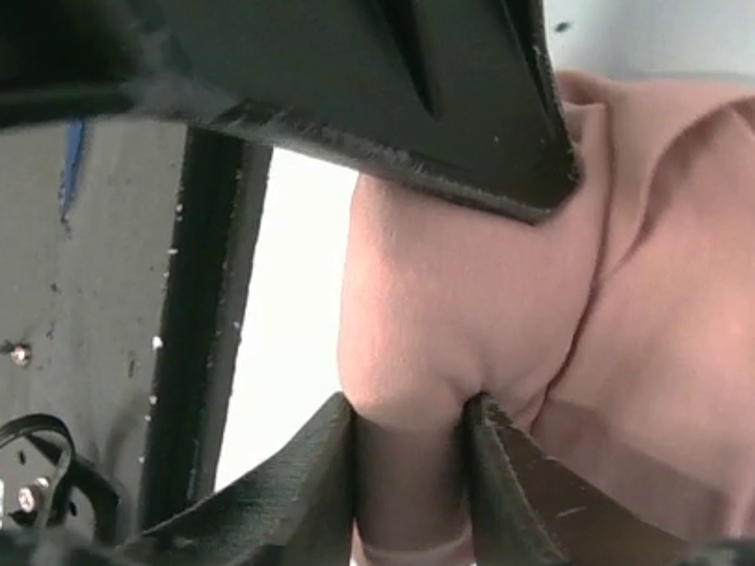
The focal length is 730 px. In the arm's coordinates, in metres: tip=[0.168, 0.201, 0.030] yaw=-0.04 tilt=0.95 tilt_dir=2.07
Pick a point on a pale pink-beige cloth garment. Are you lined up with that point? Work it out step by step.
Pale pink-beige cloth garment: at (688, 332)
Going straight down, the gripper lands at: (470, 391)
Error right in the image ~ 0.050 m
Error up in the image ~ 0.017 m
Image right, in the arm's axes = (cos(yaw), sin(yaw)) = (cos(-0.04), sin(-0.04)) = (0.999, -0.040)
Image up, in the arm's axes = (-sin(yaw), cos(yaw)) = (0.040, 0.999)
Move = error right * image right + error up * image up = 0.050 * (0.999, -0.040) + 0.017 * (0.040, 0.999) = (0.051, 0.015) m
Target = tip + move = (0.168, 0.201) + (0.051, 0.015) = (0.219, 0.216) m
Distance to move = sqrt(0.051**2 + 0.015**2) = 0.053 m
Lined up (within 0.02 m)? 0.053 >= 0.02, so no
